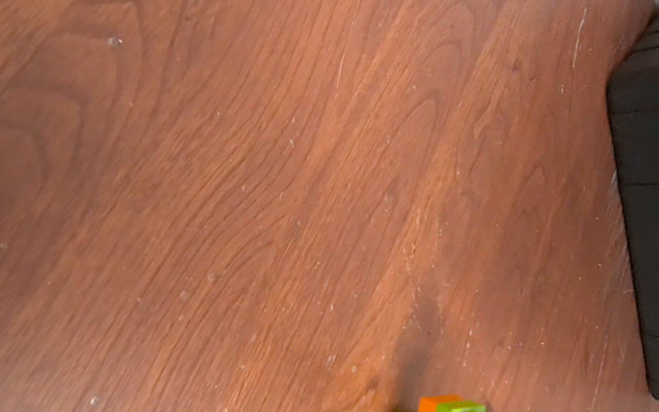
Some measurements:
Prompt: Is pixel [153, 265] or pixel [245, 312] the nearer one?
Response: pixel [153, 265]

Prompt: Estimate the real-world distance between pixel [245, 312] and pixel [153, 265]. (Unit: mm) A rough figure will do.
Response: 43

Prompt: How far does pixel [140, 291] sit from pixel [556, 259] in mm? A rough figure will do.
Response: 337

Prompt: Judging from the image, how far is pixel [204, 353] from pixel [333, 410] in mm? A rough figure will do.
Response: 78

